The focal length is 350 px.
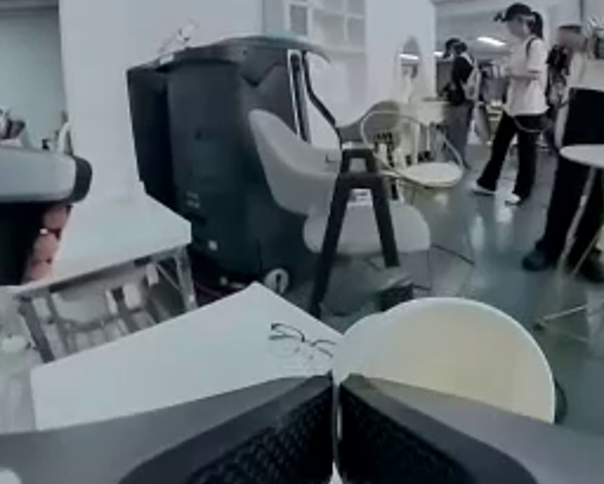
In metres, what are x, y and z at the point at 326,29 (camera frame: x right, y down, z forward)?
(0.178, -1.765, 2.651)

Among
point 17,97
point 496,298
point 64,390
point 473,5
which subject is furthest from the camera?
point 473,5

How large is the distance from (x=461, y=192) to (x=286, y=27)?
1.949 meters

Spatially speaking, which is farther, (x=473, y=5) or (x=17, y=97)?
(x=473, y=5)

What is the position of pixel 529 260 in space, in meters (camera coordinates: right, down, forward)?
(1.115, 0.112, 1.547)

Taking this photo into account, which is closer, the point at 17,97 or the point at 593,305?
the point at 593,305

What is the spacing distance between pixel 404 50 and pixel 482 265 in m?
2.802

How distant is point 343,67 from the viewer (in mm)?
2861

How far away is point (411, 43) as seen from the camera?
3434 millimetres

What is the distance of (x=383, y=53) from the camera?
3198mm

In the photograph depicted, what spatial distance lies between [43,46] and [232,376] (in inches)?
173.66

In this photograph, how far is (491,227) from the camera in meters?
2.056

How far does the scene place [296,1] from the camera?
2.394 metres

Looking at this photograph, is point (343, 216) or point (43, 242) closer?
point (43, 242)

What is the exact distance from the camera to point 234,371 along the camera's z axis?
0.472m

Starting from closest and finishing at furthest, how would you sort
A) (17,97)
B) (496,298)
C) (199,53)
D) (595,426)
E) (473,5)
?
(595,426) → (199,53) → (496,298) → (17,97) → (473,5)

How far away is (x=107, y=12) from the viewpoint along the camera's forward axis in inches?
46.79

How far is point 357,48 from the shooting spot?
2896mm

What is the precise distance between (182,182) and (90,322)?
0.792 m

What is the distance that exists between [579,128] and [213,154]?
5.066 ft

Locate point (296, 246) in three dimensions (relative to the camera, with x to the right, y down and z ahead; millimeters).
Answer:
(-26, 21, 1525)

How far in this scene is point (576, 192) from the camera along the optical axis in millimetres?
1297

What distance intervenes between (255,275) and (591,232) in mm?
1534
